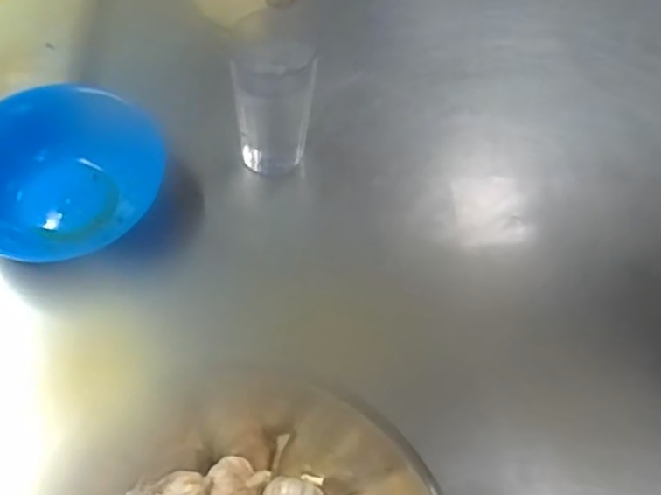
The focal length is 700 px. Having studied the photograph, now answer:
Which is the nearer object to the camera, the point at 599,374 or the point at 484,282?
the point at 599,374

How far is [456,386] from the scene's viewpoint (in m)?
0.739

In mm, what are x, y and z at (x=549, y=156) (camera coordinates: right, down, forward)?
(258, -107, 868)

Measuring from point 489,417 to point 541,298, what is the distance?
13.9 cm

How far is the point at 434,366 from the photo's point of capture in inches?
29.92

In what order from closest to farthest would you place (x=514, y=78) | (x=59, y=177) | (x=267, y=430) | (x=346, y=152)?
(x=267, y=430) < (x=59, y=177) < (x=346, y=152) < (x=514, y=78)

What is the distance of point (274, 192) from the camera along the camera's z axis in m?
0.820

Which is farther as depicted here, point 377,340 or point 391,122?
point 391,122

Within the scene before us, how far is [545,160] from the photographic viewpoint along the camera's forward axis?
0.860 m

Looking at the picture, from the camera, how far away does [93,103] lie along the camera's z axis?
762 millimetres

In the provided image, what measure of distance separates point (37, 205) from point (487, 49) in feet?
2.064

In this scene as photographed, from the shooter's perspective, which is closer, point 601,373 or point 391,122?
point 601,373

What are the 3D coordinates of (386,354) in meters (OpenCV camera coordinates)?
(0.061, 0.120, 0.785)

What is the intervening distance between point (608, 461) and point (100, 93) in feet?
2.071

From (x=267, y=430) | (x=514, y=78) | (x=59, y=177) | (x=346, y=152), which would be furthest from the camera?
(x=514, y=78)

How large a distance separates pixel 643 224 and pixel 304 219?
37.7cm

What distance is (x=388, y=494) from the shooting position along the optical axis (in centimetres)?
61.2

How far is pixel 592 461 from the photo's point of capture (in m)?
0.650

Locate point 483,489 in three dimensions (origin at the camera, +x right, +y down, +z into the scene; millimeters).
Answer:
(140, 224, 650)

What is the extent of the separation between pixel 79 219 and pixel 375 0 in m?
0.525

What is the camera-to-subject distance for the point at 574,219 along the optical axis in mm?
809

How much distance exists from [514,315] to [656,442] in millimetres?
176

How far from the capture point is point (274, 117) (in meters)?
0.723
